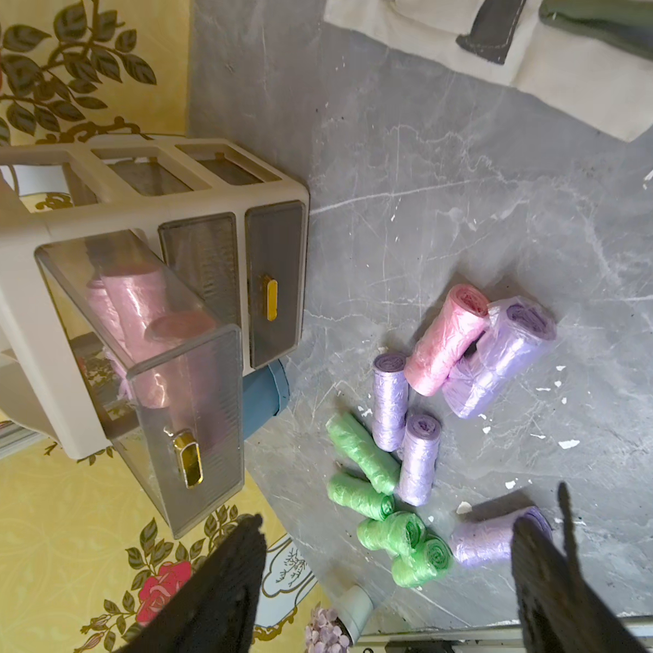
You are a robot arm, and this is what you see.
right or left: where does the crinkled pink roll at (459,322) have to go to get to the cream organizer at (110,262)?
Left
in the photo, does the lilac roll at (517,338) have to go down or up to get to the gold handle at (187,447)?
Down
Does the width of the crinkled pink roll at (459,322) fall short of 6 centimetres? Return a boolean.
True
